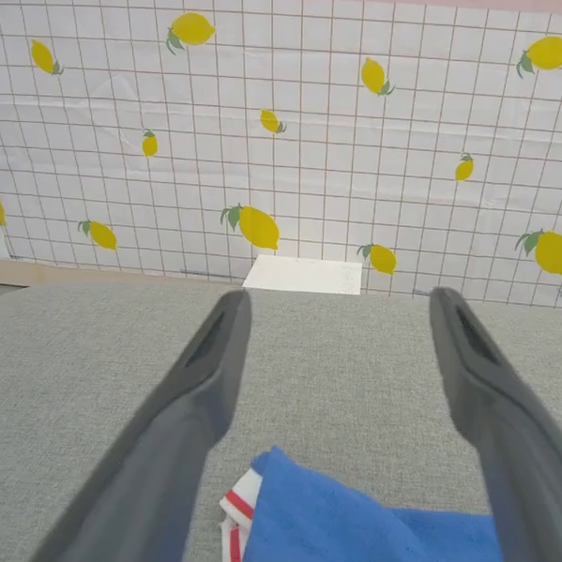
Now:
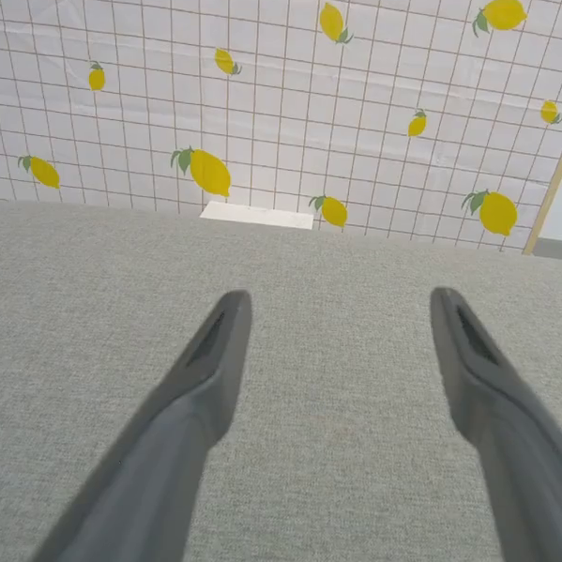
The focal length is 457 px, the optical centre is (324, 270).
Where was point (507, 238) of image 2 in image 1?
out of view
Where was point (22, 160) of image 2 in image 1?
[81, 225]
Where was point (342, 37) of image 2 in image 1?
[384, 89]
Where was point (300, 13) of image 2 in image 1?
[342, 70]
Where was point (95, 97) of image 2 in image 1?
[148, 162]
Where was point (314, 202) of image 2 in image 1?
[362, 250]
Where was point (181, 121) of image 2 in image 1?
[230, 180]
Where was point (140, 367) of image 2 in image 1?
[211, 477]
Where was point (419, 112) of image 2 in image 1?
[466, 156]
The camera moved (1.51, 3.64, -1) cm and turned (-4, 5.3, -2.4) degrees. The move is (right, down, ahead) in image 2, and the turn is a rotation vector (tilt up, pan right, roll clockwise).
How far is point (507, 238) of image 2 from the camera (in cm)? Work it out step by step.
In image 1: out of view, so can't triangulate
Depth by eye ~ 97.4 cm
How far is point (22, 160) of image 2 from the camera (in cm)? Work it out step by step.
In image 1: (81, 225)
Lens distortion: small
With the camera's turn undone = (81, 225) rotated by (4, -5.3, 2.4) degrees = (24, 177)
Disparity in y = 177 - 160 = 17 px
Pixels from centre = 177 - 270 = -93 px
Depth = (focal length * move down - pixels from centre * move ahead) / disparity = (457 * 3.64 - (-93) * (-1)) / 17 = (1663.48 - 93) / 17 = 1570.48 / 17 = 92.4 cm
